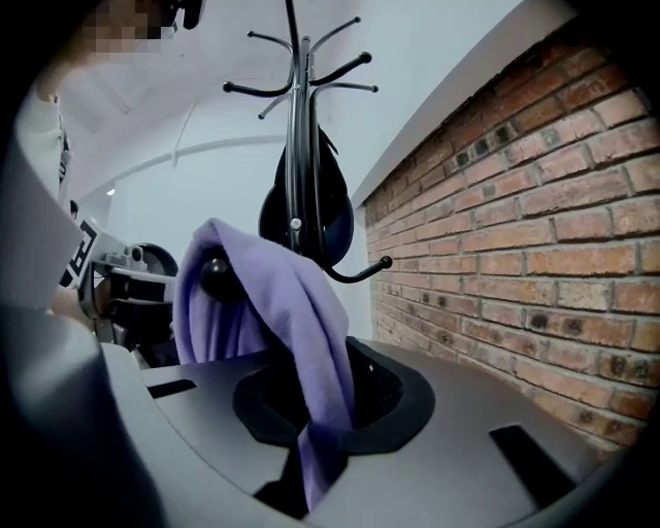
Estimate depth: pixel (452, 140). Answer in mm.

322 mm

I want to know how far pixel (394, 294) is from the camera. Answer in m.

0.714 m

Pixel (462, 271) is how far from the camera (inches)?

14.3 in

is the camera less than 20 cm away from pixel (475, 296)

No

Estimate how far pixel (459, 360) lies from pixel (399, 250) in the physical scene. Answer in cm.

47.7 cm

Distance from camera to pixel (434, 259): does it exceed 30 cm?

Yes

